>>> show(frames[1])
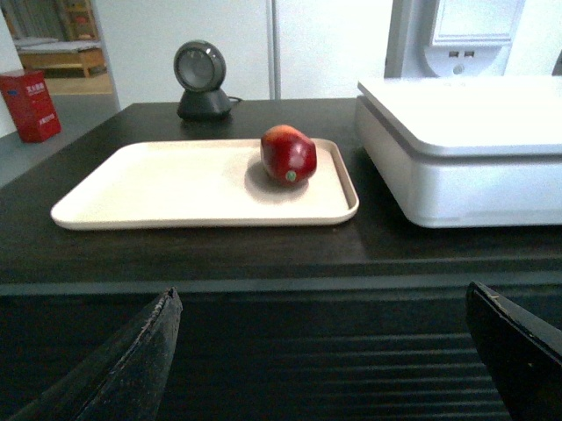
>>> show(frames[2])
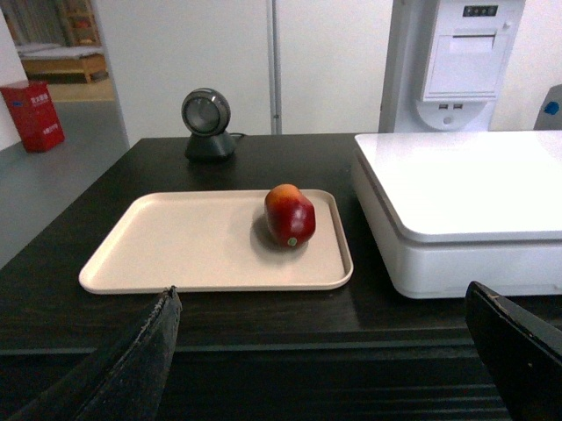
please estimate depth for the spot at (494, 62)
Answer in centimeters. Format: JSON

{"value_cm": 53.8}

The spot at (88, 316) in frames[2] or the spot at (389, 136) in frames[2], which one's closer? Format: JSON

{"value": "spot at (88, 316) in frames[2]"}

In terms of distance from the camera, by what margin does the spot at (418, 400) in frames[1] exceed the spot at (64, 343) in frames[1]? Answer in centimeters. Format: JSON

{"value_cm": 5.2}

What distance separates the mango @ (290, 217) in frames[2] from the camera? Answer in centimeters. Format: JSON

{"value_cm": 41.5}

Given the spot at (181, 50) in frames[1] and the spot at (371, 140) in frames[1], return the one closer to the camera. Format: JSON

{"value": "spot at (371, 140) in frames[1]"}

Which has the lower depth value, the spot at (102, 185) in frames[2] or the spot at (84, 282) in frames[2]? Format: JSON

{"value": "spot at (84, 282) in frames[2]"}

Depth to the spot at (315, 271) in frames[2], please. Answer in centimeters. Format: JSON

{"value_cm": 40.4}

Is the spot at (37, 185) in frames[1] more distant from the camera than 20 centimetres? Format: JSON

{"value": true}

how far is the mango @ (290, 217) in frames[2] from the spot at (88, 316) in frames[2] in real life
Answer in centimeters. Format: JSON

{"value_cm": 23.5}

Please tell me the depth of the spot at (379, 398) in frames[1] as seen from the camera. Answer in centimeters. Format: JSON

{"value_cm": 36.6}

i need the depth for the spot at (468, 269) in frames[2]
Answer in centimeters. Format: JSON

{"value_cm": 32.7}

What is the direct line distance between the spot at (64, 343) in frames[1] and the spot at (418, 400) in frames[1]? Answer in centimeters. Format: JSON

{"value_cm": 35.3}

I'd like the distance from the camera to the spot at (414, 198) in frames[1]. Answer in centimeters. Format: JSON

{"value_cm": 29.9}

